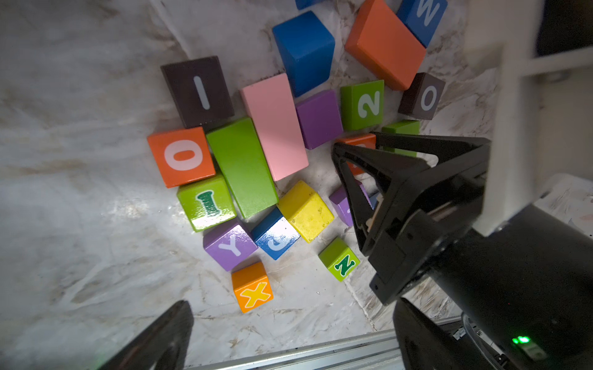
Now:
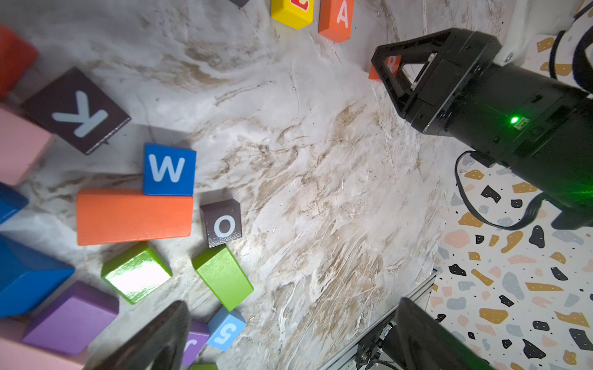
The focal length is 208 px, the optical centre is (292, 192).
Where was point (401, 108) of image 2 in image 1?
moved
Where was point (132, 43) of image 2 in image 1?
out of view
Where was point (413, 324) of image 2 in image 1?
on the gripper
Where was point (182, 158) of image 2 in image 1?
[439, 4]
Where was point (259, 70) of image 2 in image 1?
out of view
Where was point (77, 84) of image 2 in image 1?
out of view
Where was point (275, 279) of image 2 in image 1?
hidden
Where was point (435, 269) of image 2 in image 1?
hidden
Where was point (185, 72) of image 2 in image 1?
out of view
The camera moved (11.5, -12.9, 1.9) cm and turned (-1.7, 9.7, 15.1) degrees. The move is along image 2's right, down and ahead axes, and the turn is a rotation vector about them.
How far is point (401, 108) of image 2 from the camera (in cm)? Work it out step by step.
Match in image 1: it moved, so can't triangulate
Depth: about 19.4 cm
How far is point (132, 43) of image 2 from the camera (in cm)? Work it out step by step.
Match in image 1: out of view, so can't triangulate
Depth: about 12.2 cm
